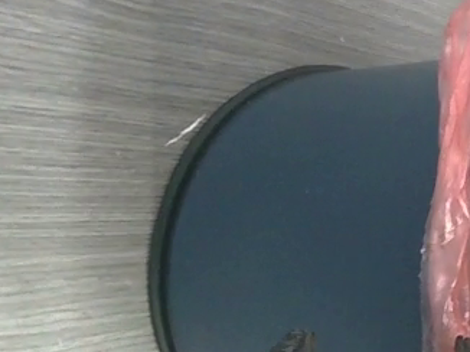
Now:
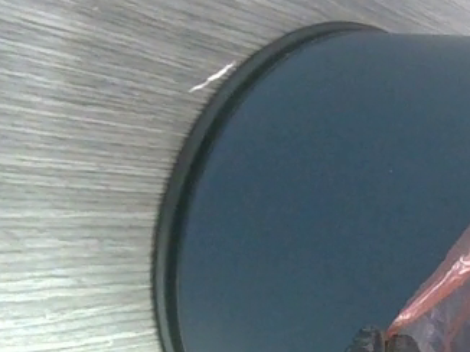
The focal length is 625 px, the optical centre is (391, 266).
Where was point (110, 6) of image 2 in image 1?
[86, 85]
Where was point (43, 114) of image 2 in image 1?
[40, 179]
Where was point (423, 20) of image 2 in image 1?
[389, 53]
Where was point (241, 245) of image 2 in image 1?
[211, 270]
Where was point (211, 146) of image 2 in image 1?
[186, 189]
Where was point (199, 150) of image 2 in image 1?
[178, 194]
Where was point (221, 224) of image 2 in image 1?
[196, 254]
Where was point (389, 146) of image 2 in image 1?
[313, 171]
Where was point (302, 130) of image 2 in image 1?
[251, 166]
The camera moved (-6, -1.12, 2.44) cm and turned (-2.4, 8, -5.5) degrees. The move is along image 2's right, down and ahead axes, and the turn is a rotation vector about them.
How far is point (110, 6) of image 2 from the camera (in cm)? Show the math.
Match in image 1: (86, 85)
Lens distortion: small
With the camera's turn undone = (86, 85) rotated by (2.4, -8, 5.5) degrees = (-14, 4)
Parallax in x = -14 - 110 = -124 px
Pixels from centre = -14 - 391 = -405 px
Depth = (focal length * move right - pixels from centre * move ahead) / parallax = (625 * (-6) - (-405) * 2.44) / (-124) = (-3750 - (-988.2)) / (-124) = -2761.8 / (-124) = 22.3 cm
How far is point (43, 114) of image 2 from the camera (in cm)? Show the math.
Match in image 1: (40, 179)
Lens distortion: small
With the camera's turn undone = (40, 179) rotated by (2.4, -8, 5.5) degrees = (-76, 101)
Parallax in x = -76 - 43 = -119 px
Pixels from centre = -76 - 391 = -467 px
Depth = (focal length * move right - pixels from centre * move ahead) / parallax = (625 * (-6) - (-467) * 2.44) / (-119) = (-3750 - (-1139.48)) / (-119) = -2610.52 / (-119) = 21.9 cm
